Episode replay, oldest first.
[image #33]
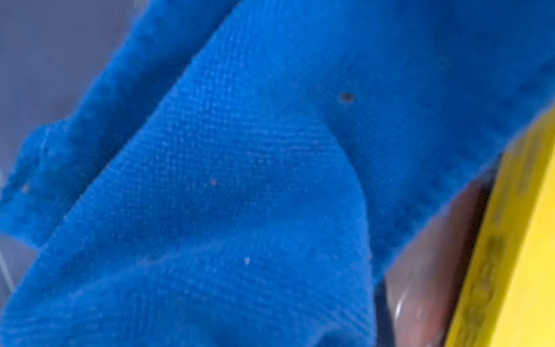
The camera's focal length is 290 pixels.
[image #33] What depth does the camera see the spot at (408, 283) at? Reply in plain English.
Maybe 10.2 centimetres.

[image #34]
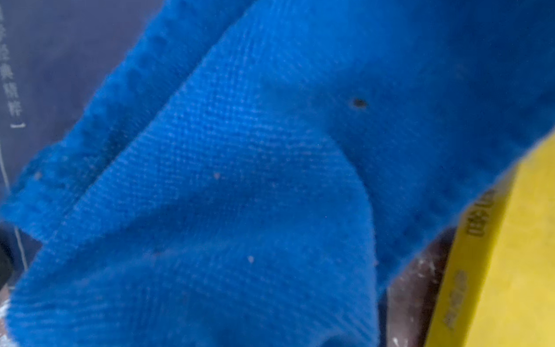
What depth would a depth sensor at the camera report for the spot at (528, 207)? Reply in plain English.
I'd estimate 7.8 centimetres.

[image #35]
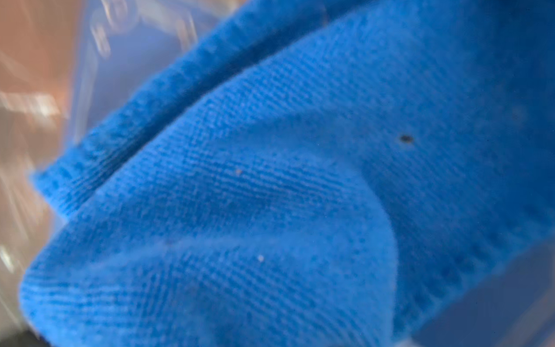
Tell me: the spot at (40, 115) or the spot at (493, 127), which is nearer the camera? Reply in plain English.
The spot at (493, 127), I think.

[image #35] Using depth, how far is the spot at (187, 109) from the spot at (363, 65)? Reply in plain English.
It comes to 4.4 centimetres.

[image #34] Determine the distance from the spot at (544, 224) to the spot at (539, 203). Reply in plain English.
Around 0.5 centimetres, point to point.

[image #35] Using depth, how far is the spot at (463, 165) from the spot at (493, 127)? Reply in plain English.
Roughly 1.0 centimetres in a straight line.

